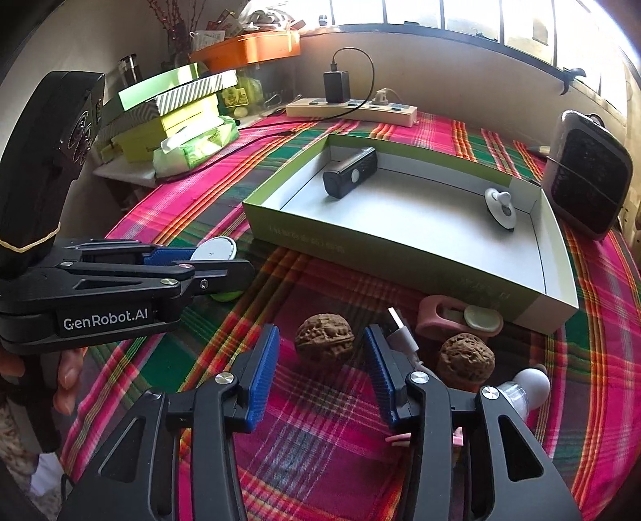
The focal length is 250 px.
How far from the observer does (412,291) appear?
0.478 feet

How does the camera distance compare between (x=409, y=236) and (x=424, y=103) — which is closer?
(x=409, y=236)

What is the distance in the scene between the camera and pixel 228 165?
0.30 metres

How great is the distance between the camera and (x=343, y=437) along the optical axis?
0.321 feet

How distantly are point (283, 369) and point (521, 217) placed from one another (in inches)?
9.76

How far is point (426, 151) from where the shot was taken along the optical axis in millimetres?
203

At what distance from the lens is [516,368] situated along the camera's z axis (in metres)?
0.10

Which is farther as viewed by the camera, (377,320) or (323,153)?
(323,153)

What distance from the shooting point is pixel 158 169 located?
0.30 meters

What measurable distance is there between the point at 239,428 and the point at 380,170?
251 mm

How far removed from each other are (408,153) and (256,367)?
0.749 ft

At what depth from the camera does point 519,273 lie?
0.464 ft

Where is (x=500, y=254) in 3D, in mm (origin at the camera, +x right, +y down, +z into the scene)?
(143, -12, 155)

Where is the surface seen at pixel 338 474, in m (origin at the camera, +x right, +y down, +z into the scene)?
(0.009, 0.096, 0.086)

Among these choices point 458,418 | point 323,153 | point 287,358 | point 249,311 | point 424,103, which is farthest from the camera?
point 424,103

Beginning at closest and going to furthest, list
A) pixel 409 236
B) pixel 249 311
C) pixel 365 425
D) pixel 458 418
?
pixel 458 418
pixel 365 425
pixel 249 311
pixel 409 236

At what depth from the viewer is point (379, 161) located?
0.24 metres

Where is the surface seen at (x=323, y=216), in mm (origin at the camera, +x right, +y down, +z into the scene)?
(4, -43, 199)

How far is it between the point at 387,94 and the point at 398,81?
0.238ft

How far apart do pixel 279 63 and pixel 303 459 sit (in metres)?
0.69

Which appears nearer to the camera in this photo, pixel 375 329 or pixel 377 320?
pixel 375 329

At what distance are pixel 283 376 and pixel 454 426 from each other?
0.09 meters

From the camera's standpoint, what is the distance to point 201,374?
0.12 m
